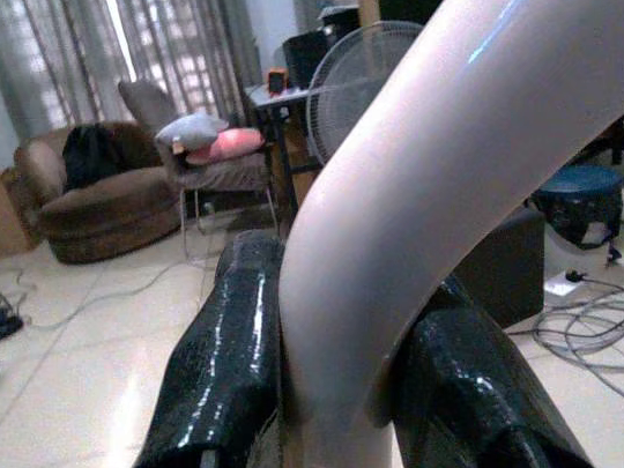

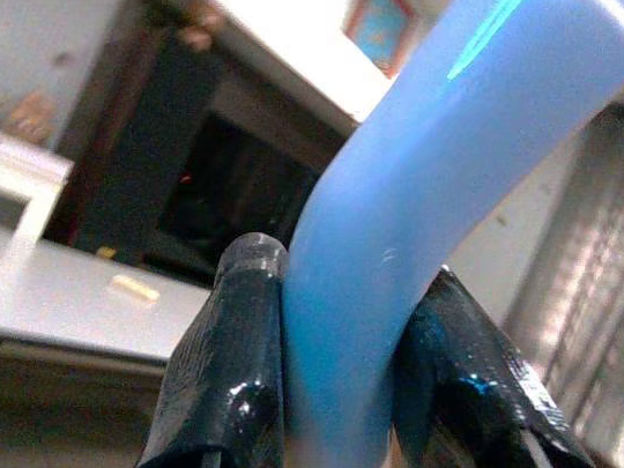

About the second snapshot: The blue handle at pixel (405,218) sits 6.2 centimeters from the camera.
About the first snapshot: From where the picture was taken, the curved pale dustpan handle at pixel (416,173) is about 5.9 centimeters away.
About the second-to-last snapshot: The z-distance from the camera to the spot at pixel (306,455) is 7.6 centimeters.
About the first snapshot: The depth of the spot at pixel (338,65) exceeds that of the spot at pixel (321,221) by 100.2 centimeters.
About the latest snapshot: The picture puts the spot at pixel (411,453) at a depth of 6.6 centimeters.
